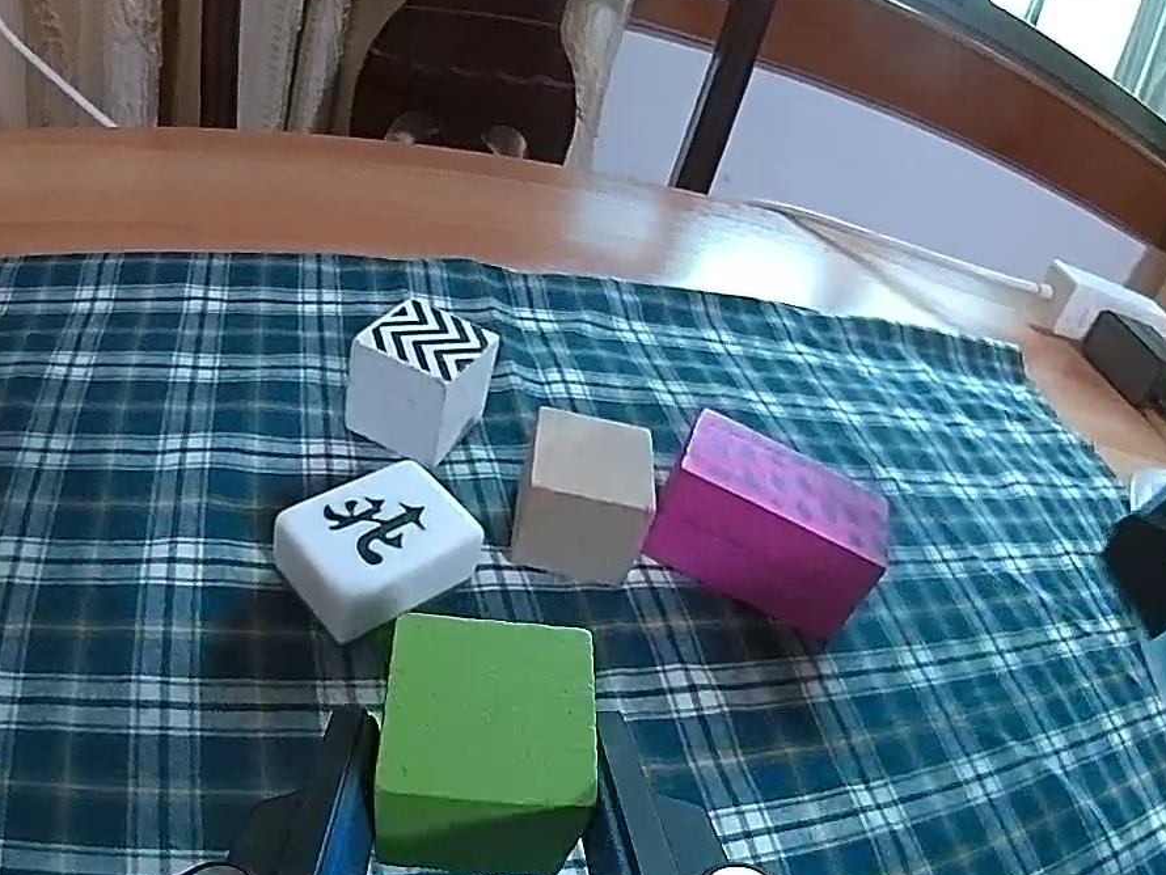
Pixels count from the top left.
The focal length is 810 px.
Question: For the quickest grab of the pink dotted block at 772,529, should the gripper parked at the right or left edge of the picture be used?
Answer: Right

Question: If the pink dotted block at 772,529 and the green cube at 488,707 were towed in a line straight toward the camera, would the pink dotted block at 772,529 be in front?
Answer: No

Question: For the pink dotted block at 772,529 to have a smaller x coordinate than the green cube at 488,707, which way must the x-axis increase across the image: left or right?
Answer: Left

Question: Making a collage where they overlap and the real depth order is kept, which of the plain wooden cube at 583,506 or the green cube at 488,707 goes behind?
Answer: The plain wooden cube

